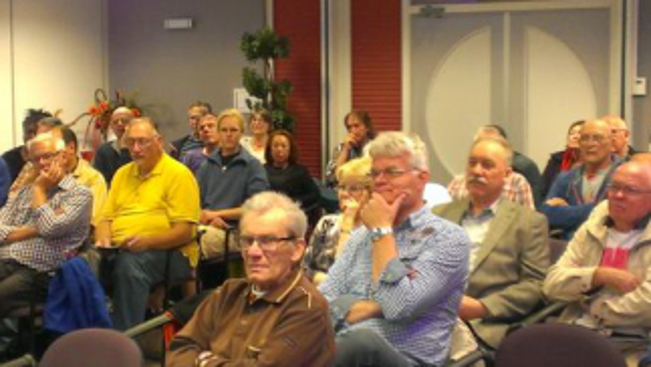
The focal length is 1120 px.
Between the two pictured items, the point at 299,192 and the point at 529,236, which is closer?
the point at 529,236

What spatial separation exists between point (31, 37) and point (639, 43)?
6.05 metres

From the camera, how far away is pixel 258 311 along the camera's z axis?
3.31m

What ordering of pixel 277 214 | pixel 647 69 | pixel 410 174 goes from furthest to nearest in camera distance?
pixel 647 69 → pixel 410 174 → pixel 277 214

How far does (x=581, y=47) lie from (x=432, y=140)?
1761 millimetres

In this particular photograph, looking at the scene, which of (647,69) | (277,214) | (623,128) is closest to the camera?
(277,214)

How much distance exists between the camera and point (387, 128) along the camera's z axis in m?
11.2

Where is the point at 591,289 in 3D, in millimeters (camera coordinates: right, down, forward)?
(1014, 403, 4302)

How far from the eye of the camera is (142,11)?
12.2m

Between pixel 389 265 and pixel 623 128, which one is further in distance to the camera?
pixel 623 128

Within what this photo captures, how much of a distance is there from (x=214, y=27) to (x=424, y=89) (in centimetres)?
241

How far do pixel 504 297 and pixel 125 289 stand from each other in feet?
8.15

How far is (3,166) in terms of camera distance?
7444mm

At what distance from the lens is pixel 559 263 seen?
452 cm

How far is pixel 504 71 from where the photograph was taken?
1072 cm

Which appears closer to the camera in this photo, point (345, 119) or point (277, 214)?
point (277, 214)

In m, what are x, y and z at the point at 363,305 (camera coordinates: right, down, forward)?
(0.13, 0.43, 3.95)

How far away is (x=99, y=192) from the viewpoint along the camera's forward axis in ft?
22.4

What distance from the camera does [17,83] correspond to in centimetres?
1135

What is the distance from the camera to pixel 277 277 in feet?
10.9

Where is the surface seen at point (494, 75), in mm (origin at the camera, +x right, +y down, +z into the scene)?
(1624, -1037, 10738)

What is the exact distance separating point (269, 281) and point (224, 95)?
867 cm

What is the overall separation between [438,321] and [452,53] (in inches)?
286
